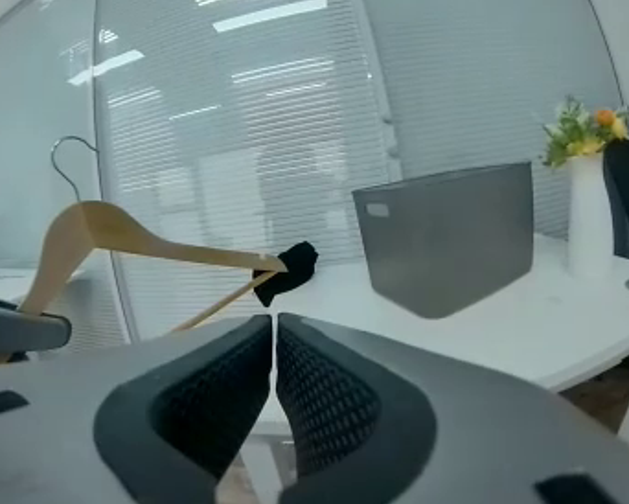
Is the spot at pixel (526, 205) more in the foreground than the spot at pixel (245, 149)? Yes or no?
Yes.
Distance of the spot at pixel (328, 92) from the lens?
0.776 meters.
Does the spot at pixel (190, 271) or the spot at pixel (466, 313) sit farther from the camera?
The spot at pixel (190, 271).
what is distance of the spot at pixel (473, 247) to the camera
0.472 meters.
Please tell me the depth of the spot at pixel (155, 116) as seen from the camera.
0.806 meters.
How far is the spot at pixel (328, 92) away from the spot at pixel (155, 116)?
0.628 meters.
dist the spot at pixel (245, 149) to the spot at pixel (473, 247)?
0.698 meters.
